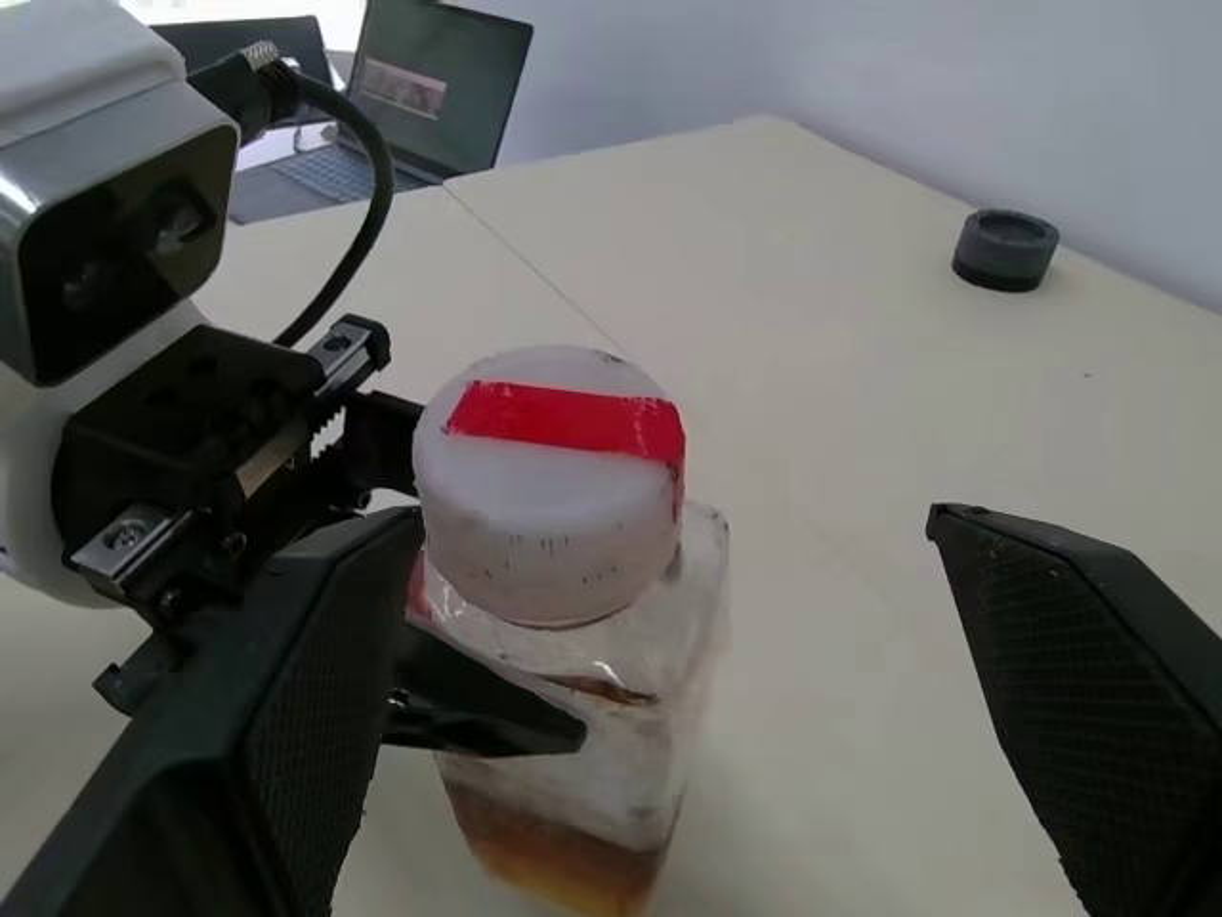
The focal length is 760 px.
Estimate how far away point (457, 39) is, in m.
0.917
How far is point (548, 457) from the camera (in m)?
0.103
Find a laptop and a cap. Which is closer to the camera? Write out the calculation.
Laptop: pixel (434, 67), depth ~ 93.2 cm
Cap: pixel (548, 449), depth ~ 10.4 cm
Comparison: 10.4 < 93.2
Closer to the camera: cap
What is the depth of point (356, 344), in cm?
16.8
